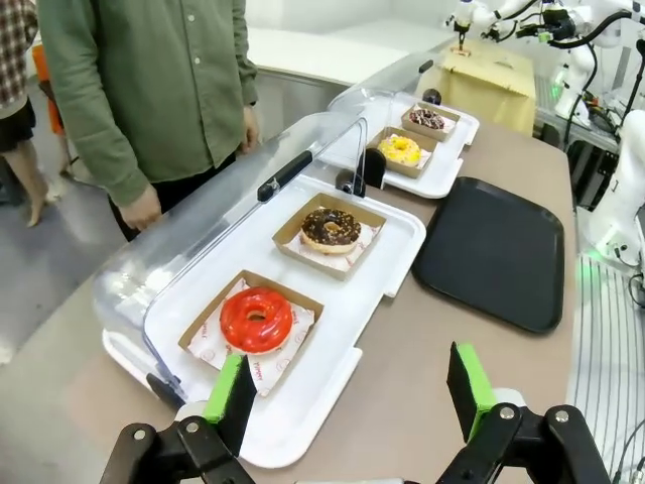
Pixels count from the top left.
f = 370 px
how far away is the spot at pixel (65,90) from the camera in this shot
[centimetres] No need to be exact. 45 cm
For this image, determine the depth of the spot at pixel (459,64). [centimetres] No need to be exact. 155 cm
Please report the distance between the lens and the spot at pixel (518,173). [centimetres] No need to be exact. 80 cm
Give me the range from the camera to the spot at pixel (66,229). [centimetres] No need to be exact. 188 cm
Does the camera see the spot at pixel (314,331) at a greater distance than the spot at pixel (160,103)? Reply YES or NO. NO
Can you estimate how far the spot at pixel (459,64) is from the spot at pixel (66,229)? [centimetres] No need to be exact. 242 cm
The spot at pixel (65,90) from the spot at pixel (160,103), distance? [centimetres] No need to be exact. 19 cm
